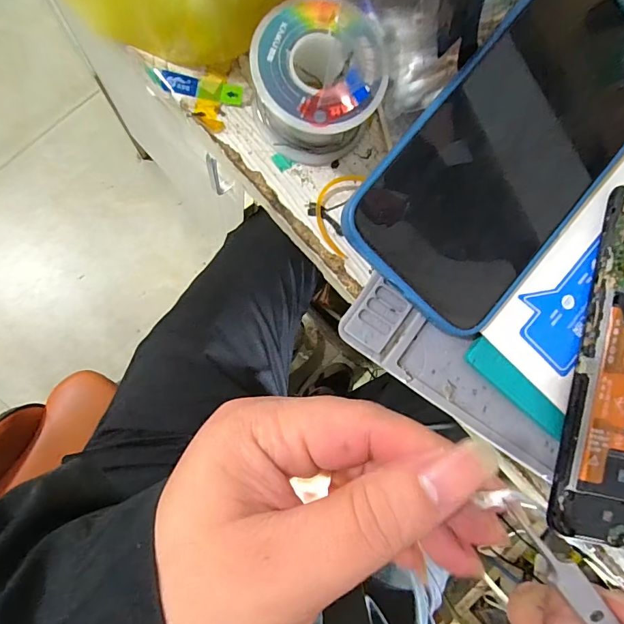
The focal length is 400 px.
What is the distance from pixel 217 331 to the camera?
1.344 feet

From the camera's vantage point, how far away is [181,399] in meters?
0.39

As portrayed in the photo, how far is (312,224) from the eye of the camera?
0.616 feet

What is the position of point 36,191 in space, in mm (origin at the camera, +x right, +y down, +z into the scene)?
(-600, -260, 870)

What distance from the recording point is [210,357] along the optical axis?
40.3 cm

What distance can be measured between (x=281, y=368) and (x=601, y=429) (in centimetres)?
32.7

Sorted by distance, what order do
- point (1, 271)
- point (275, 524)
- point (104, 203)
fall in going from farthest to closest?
1. point (104, 203)
2. point (1, 271)
3. point (275, 524)

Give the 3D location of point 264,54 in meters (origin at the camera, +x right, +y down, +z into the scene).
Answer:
(-0.018, -0.099, 0.158)

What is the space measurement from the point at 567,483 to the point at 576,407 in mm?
34

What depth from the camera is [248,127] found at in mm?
186

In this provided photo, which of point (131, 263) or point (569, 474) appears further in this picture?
point (131, 263)

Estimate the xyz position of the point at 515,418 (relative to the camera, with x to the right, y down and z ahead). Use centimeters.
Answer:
(9.5, 5.0, 19.0)

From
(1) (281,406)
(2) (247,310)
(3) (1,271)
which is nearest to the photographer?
(1) (281,406)

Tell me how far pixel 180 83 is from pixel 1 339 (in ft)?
2.89

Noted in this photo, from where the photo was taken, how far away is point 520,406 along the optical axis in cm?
19.0

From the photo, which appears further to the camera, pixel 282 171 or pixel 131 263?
pixel 131 263

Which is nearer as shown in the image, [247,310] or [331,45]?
[331,45]

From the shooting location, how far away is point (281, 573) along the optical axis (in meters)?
0.10

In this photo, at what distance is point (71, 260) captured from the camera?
87.9cm

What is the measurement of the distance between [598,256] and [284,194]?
0.489 feet

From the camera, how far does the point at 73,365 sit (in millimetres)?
870

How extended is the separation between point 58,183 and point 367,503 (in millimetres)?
1022

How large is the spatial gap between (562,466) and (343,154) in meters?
0.17
